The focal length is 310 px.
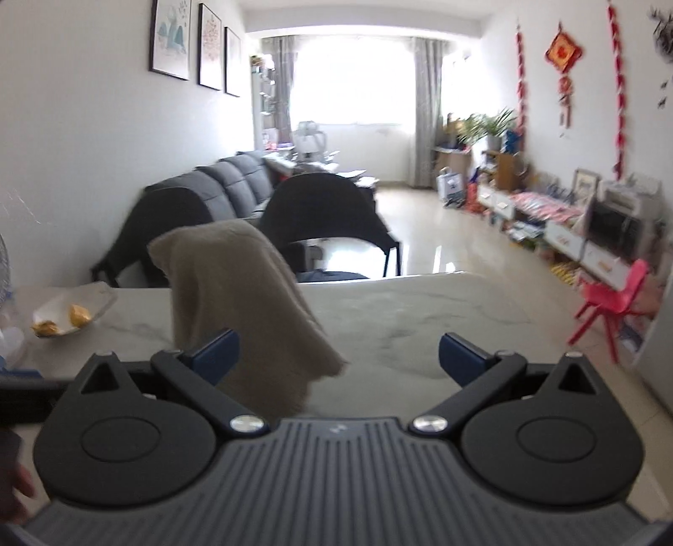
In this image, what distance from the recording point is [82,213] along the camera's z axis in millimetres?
719

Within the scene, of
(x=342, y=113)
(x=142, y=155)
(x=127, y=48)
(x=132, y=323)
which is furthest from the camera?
(x=342, y=113)

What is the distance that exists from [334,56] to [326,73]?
0.282 metres

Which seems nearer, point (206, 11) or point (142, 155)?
point (142, 155)

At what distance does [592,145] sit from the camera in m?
1.679

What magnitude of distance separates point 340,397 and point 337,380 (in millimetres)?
22

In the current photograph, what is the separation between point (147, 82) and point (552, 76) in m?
2.964

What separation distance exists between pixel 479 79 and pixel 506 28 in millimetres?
803

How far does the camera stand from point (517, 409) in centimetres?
5.3

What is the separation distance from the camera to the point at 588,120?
1649 millimetres

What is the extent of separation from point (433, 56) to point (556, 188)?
2560 mm

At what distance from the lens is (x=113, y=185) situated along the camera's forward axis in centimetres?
86.2

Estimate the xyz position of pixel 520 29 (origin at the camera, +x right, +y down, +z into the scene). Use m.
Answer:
(1.849, -2.348, 2.093)

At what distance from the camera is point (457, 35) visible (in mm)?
2834

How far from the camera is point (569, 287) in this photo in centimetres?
156.4

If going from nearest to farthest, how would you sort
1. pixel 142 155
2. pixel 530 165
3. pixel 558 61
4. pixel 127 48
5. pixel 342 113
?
pixel 127 48 → pixel 142 155 → pixel 558 61 → pixel 530 165 → pixel 342 113

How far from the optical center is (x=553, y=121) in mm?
2048

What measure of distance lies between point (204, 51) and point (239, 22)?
0.659 m

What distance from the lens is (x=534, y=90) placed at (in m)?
2.182

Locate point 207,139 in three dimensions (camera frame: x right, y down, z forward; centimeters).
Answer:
(-74.7, -68.5, 156.5)

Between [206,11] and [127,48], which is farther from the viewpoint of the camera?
[206,11]

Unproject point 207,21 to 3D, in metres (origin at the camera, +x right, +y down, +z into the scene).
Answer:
(-0.734, -1.333, 1.235)

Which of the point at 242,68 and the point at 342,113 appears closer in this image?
the point at 242,68
